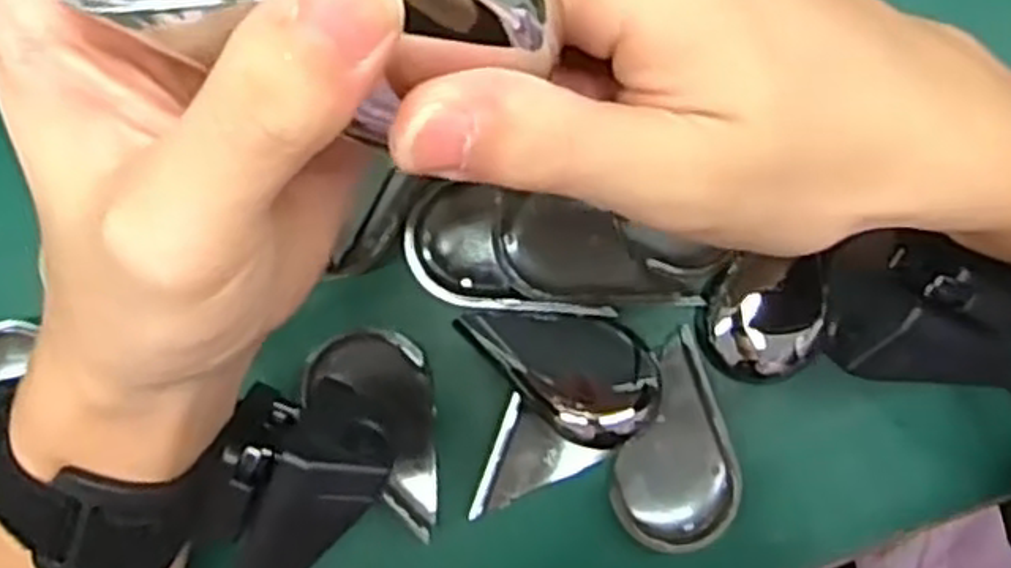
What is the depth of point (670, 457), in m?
0.386
